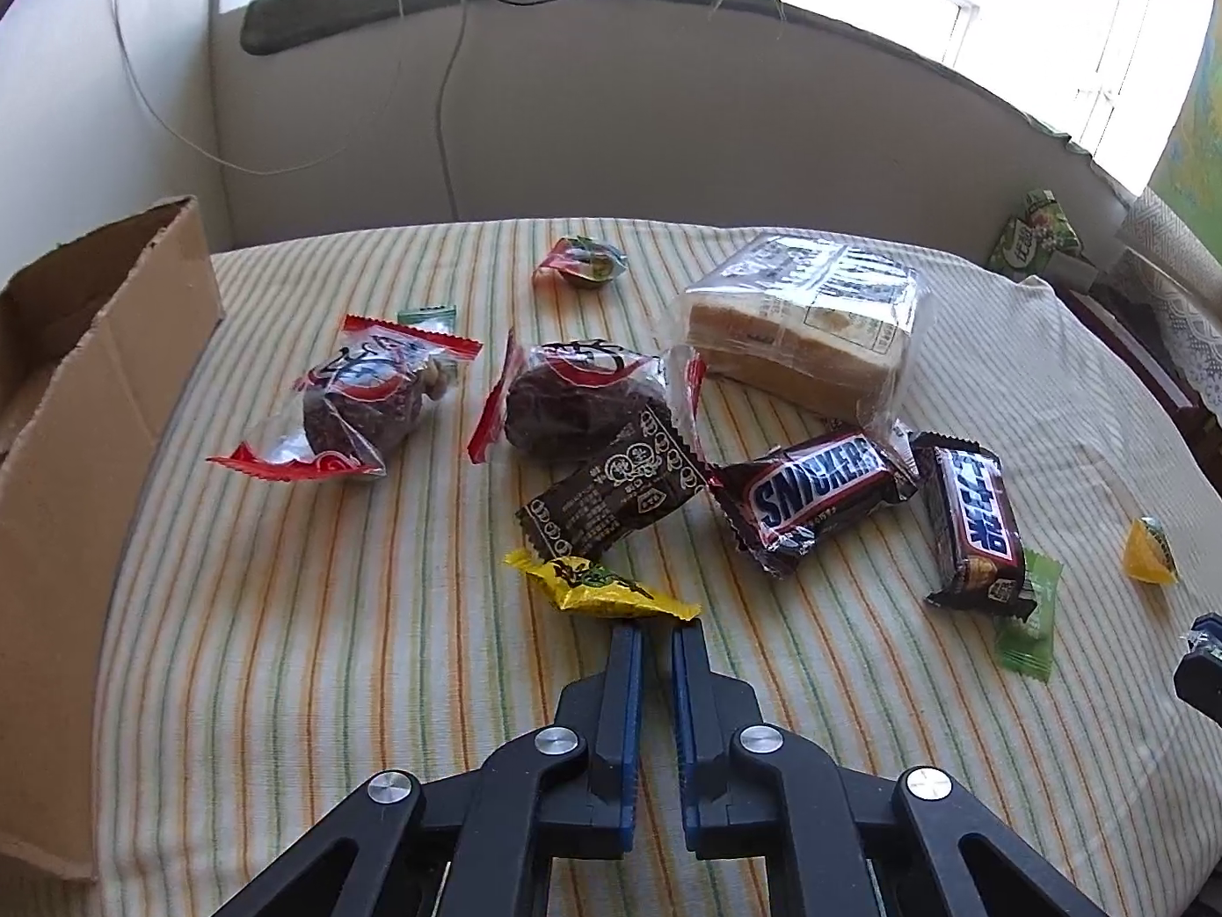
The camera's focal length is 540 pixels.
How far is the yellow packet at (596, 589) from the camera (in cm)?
13.6
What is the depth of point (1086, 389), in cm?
28.7
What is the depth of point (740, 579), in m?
0.15
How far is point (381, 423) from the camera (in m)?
0.14
